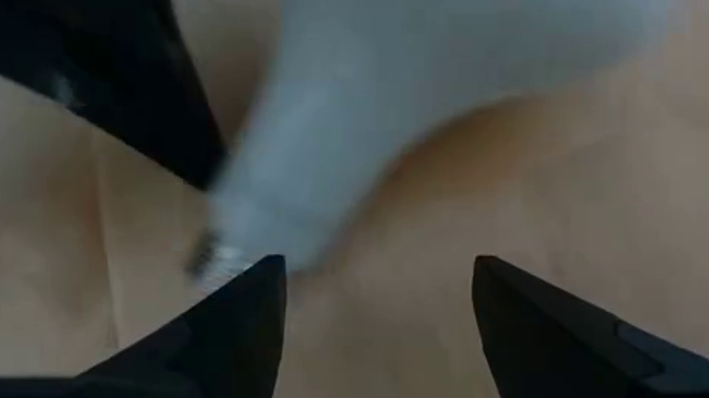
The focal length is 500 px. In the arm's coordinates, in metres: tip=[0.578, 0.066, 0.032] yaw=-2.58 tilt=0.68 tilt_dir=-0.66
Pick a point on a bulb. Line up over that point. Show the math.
Bulb: pixel (454, 9)
Going straight down, the gripper lands at: (397, 280)
Offset right in the image ≈ 0.020 m
Offset up in the image ≈ 0.048 m
Image right, in the arm's axes = (cos(yaw), sin(yaw)) = (cos(-2.58), sin(-2.58)) = (-0.846, -0.533)
Image up, in the arm's axes = (-sin(yaw), cos(yaw)) = (0.533, -0.846)
Move = offset right * image right + offset up * image up = 0.020 * (-0.846, -0.533) + 0.048 * (0.533, -0.846) = (0.009, -0.051) m
Goal = tip + move = (0.578, 0.066) + (0.009, -0.051) = (0.587, 0.015) m
Distance to move = sqrt(0.009^2 + (-0.051)^2) = 0.052 m
Lined up already (within 0.02 m)? 0.052 >= 0.02, so no
